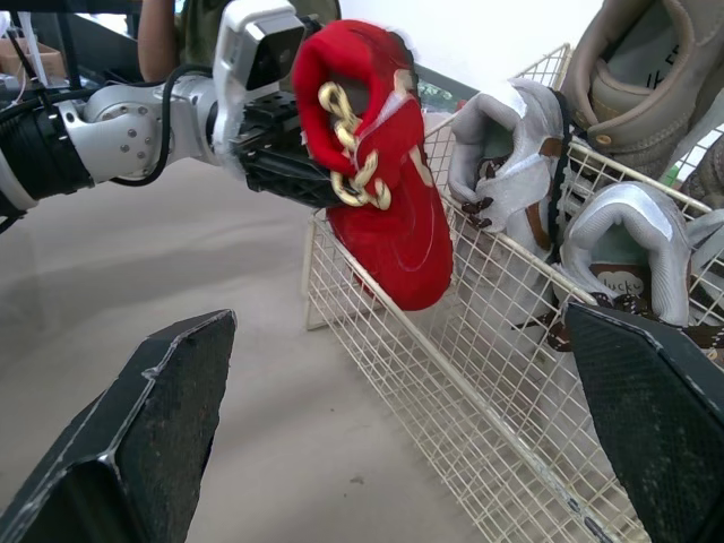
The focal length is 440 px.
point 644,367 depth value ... 7.2 centimetres.
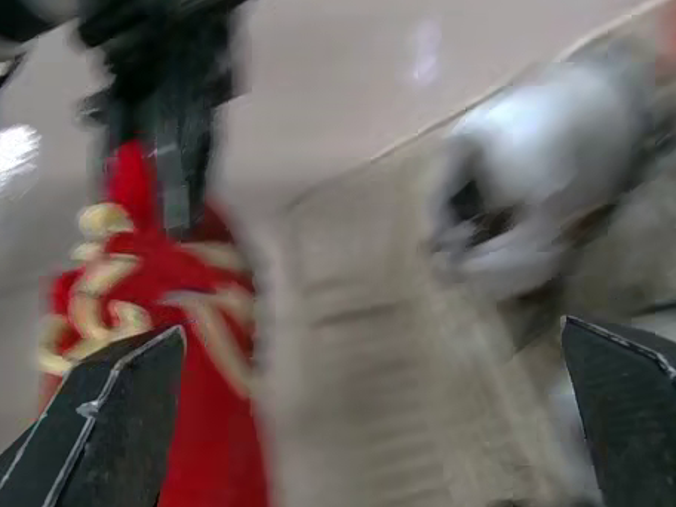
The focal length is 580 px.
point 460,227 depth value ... 19.3 centimetres.
